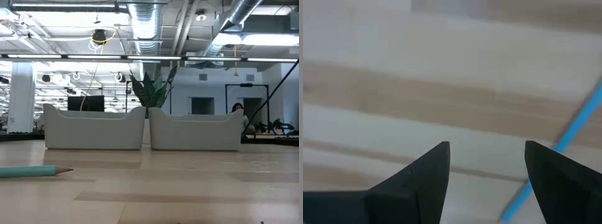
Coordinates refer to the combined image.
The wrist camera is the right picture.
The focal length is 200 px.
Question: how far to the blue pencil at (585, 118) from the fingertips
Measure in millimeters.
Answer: 107 mm.

